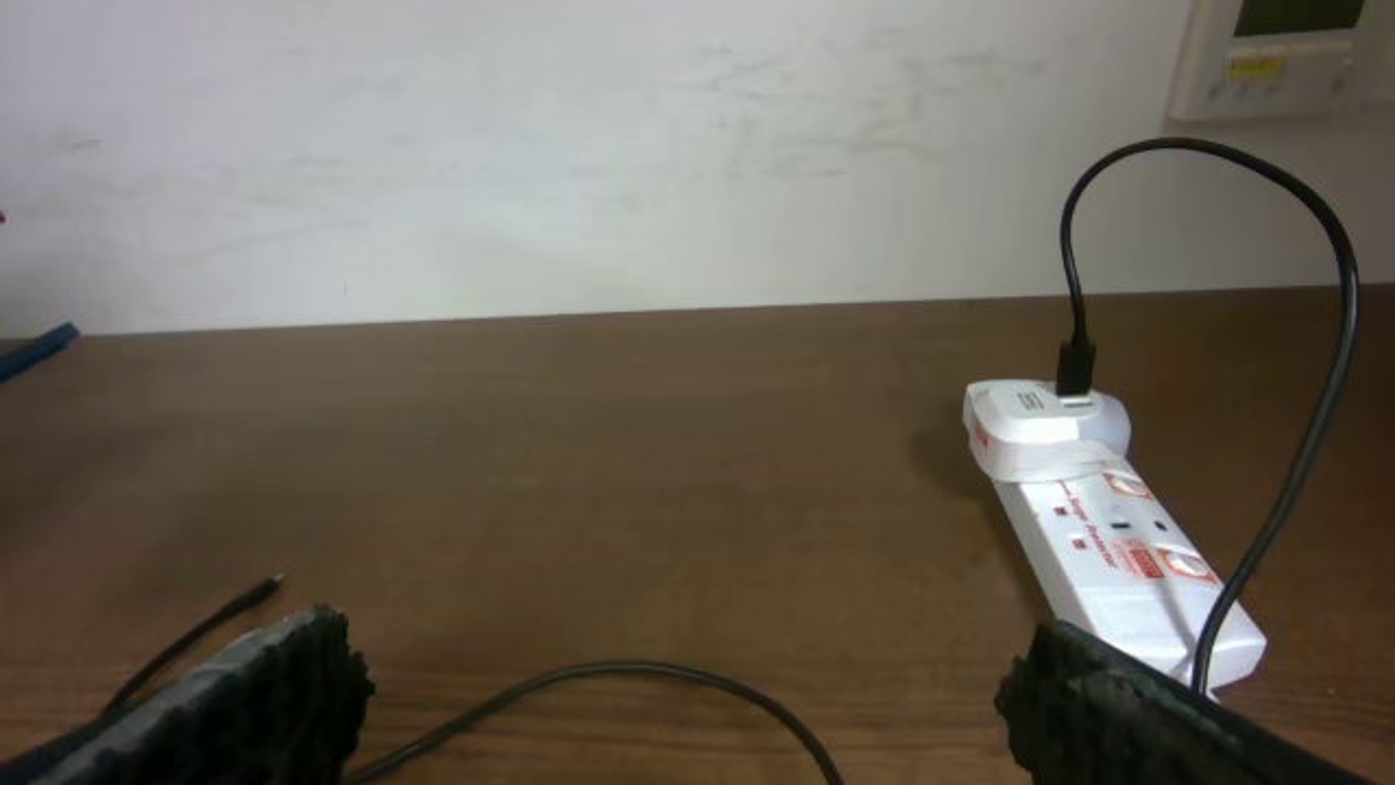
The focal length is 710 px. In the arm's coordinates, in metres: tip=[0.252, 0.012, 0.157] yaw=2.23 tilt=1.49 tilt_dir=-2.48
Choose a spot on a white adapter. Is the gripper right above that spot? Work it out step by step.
White adapter: at (1130, 585)
Going straight down, the gripper lands: below the picture
Offset right in the picture ≈ 0.169 m
Offset up in the picture ≈ 0.149 m
Picture right, in the arm's axes = (cos(yaw), sin(yaw)) = (cos(2.23), sin(2.23)) = (-0.612, 0.790)
Picture up, in the arm's axes = (-sin(yaw), cos(yaw)) = (-0.790, -0.612)
Move = offset right × picture right + offset up × picture up = 0.169 × (-0.612, 0.790) + 0.149 × (-0.790, -0.612) = (-0.221, 0.042) m
Goal = tip + move = (0.252, 0.012) + (-0.221, 0.042) = (0.031, 0.054) m
Length of the move = √((-0.221)² + 0.042²) = 0.225 m
Lined up (within 0.02 m)? 0.225 ≥ 0.02, so no
